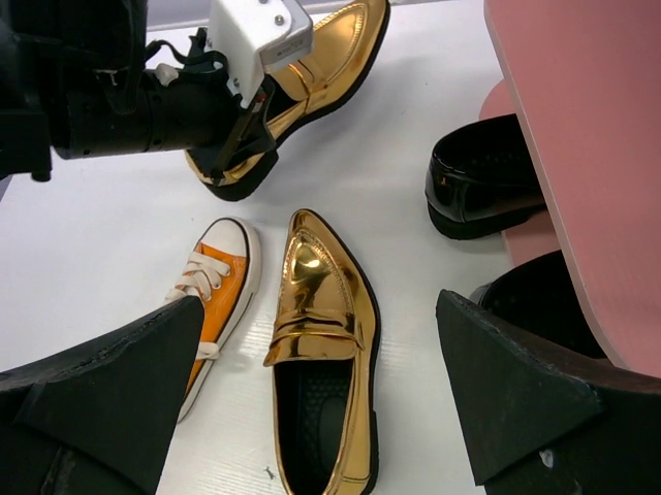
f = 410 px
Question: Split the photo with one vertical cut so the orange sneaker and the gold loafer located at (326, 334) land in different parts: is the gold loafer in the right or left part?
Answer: Right

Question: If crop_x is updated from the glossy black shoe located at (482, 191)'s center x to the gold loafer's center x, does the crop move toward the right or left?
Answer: Left

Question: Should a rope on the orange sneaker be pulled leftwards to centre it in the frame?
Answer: No

